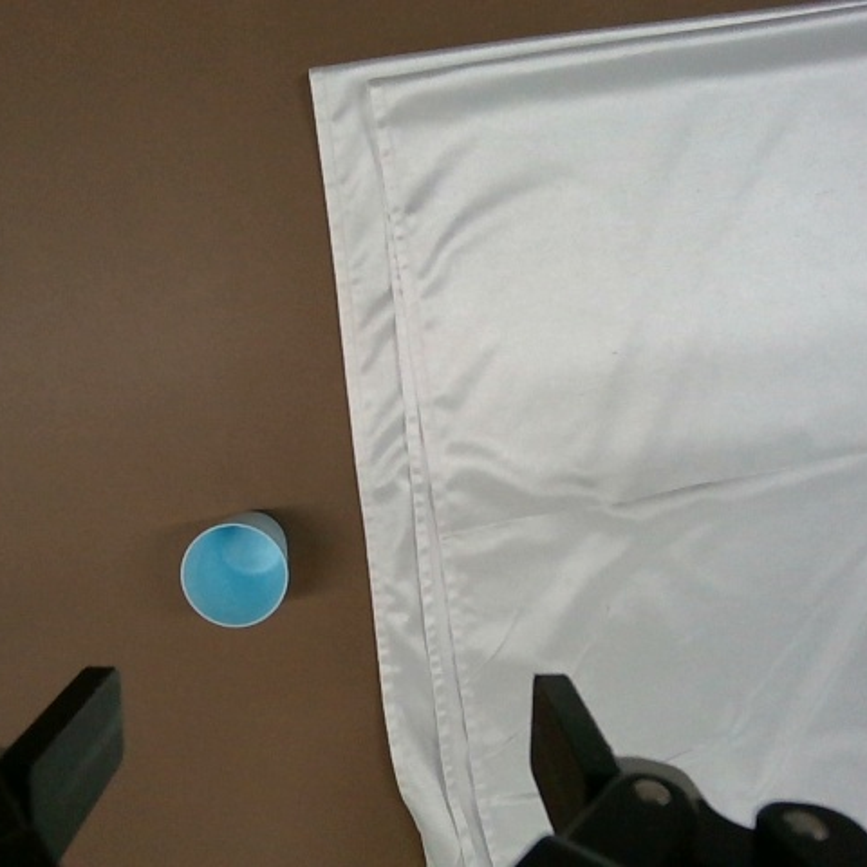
Q1. After a 180 millimetres push forward along its pointing axis, is the end effector still shy of the blue cup? True or false?
A1. true

Q2. I need to center on the blue cup. Shift left or right? Reply in plain English.
A2. The blue cup lies to the gripper's left.

